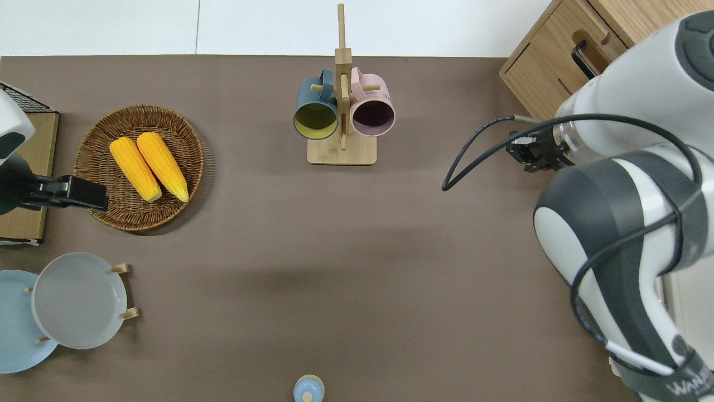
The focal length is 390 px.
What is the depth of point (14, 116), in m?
0.352
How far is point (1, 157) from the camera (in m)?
0.357
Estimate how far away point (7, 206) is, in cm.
40.0
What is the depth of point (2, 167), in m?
0.381
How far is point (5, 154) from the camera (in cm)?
35.9
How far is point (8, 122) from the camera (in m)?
0.348
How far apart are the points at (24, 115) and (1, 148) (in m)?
0.035
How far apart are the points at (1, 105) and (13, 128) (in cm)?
2.5
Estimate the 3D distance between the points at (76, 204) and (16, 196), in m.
0.072
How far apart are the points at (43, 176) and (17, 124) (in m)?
0.122
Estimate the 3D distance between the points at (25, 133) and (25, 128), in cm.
0.6
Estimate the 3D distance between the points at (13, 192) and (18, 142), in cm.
6.9
